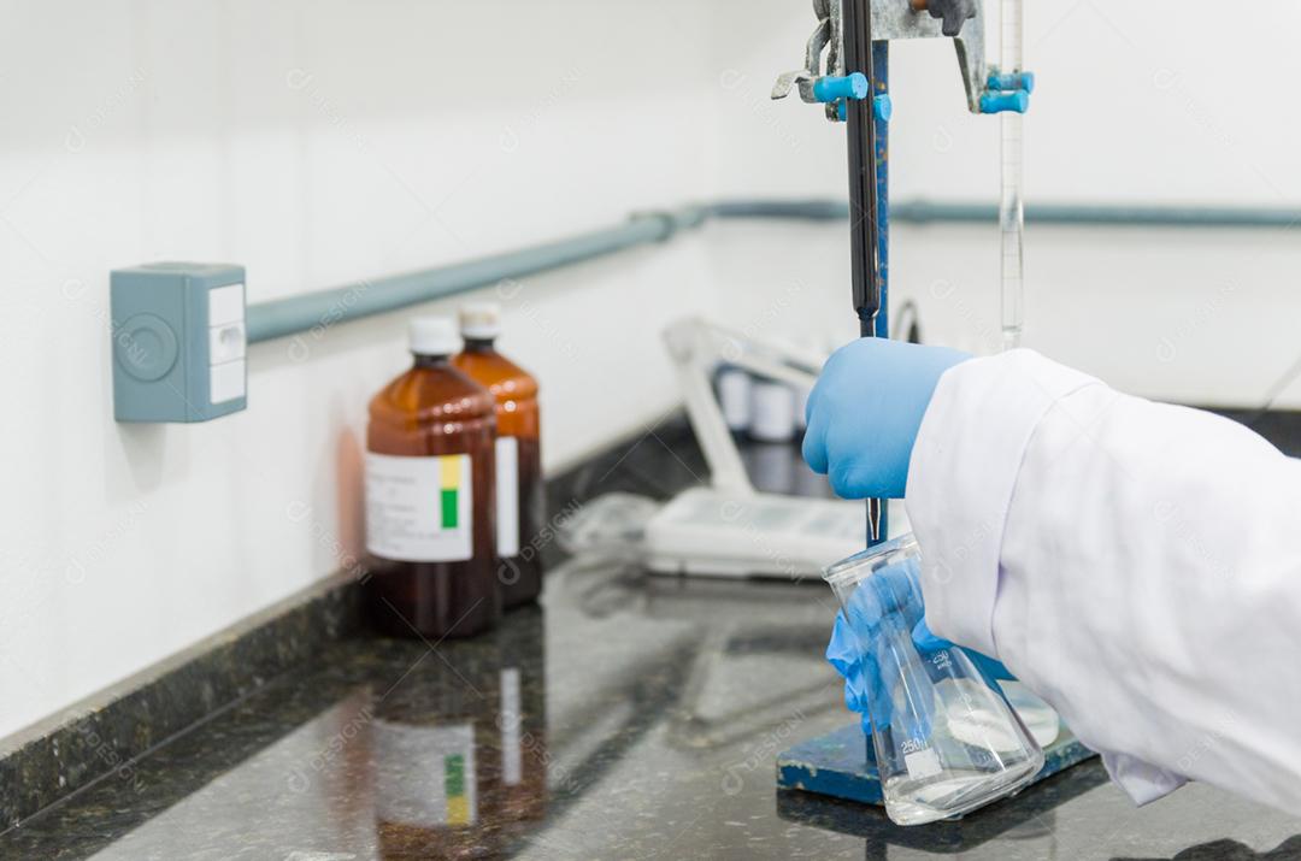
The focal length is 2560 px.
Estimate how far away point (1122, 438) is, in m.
1.222
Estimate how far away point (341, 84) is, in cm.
179.4
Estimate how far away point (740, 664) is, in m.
1.777
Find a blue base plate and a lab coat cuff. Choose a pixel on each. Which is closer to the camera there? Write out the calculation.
Blue base plate: pixel (860, 770), depth: about 148.0 cm
Lab coat cuff: pixel (976, 481), depth: about 124.1 cm
Depths: 124.1 < 148.0
Answer: lab coat cuff
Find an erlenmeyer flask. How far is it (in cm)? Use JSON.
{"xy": [926, 696], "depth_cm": 139.6}
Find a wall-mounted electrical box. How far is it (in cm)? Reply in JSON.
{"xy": [178, 341], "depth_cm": 154.5}
